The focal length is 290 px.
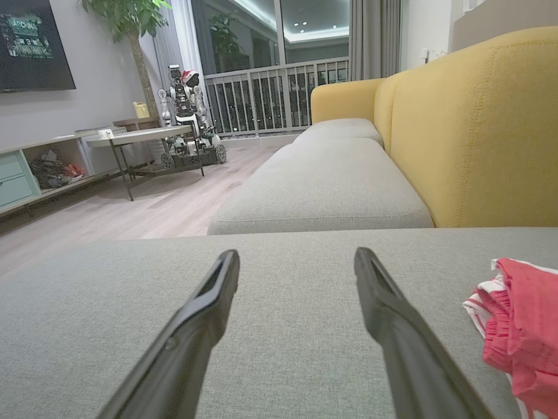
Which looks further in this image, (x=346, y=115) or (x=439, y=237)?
(x=346, y=115)

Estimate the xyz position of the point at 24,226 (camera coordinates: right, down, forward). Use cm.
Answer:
(-175.8, 11.5, 200.8)

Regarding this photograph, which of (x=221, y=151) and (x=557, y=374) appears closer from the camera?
(x=557, y=374)

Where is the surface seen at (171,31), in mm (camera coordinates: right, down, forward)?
(-1349, -2231, 3795)

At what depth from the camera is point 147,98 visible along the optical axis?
3469 mm

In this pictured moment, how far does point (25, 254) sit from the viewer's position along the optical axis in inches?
61.19

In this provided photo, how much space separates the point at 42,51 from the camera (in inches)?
96.82

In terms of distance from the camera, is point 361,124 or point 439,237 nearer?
point 439,237

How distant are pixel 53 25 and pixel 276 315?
3.406m

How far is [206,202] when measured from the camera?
2033 millimetres

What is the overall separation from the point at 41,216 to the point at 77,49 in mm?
1667

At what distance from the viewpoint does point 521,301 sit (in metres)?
0.185

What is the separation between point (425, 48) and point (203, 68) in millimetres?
3029

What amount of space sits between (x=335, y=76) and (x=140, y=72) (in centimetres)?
233.7

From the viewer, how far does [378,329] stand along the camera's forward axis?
0.080 meters

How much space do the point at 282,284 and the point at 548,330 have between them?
0.249 m

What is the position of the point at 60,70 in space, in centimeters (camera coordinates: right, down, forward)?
(-189.3, -120.7, 260.3)

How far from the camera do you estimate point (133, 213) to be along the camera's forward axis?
198.6 cm

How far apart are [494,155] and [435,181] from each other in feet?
0.520

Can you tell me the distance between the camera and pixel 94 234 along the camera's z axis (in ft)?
5.541

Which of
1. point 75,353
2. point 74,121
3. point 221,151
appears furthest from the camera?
point 221,151

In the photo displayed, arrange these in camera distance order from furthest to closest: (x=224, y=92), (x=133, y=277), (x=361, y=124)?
1. (x=224, y=92)
2. (x=361, y=124)
3. (x=133, y=277)

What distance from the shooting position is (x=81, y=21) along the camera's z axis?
2.866 meters
